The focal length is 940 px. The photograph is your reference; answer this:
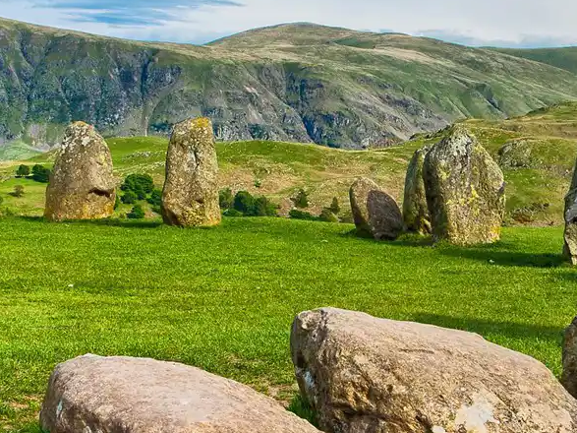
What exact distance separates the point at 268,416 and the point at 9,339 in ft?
27.4

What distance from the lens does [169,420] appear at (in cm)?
757

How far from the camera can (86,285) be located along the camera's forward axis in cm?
2075

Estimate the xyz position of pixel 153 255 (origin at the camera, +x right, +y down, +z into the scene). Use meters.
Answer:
(-3.56, 1.04, 25.26)

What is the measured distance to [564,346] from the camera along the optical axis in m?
11.9

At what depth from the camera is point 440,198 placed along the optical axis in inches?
1146

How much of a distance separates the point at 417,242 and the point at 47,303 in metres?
14.3

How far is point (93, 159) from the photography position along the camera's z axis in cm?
3386

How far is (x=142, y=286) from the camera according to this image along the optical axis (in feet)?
68.0

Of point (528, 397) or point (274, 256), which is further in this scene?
point (274, 256)

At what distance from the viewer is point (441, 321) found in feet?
56.0

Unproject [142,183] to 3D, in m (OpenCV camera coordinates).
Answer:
(-9.03, -2.03, 58.96)

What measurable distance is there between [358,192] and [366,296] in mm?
14556

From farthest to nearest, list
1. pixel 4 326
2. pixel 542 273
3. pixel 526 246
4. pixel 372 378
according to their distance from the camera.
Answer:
pixel 526 246 → pixel 542 273 → pixel 4 326 → pixel 372 378

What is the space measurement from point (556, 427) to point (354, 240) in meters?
21.3

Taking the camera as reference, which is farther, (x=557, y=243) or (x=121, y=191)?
(x=121, y=191)

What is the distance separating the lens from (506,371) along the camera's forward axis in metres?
9.50

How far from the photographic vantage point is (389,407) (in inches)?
351

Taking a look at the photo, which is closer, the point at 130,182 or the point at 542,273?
the point at 542,273

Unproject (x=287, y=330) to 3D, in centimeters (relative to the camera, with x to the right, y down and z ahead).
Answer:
(0, 197, 1628)

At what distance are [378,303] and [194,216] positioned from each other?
14518 millimetres

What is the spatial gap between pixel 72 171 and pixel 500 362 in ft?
86.2

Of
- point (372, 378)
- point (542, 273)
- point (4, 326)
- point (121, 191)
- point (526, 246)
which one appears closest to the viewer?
point (372, 378)
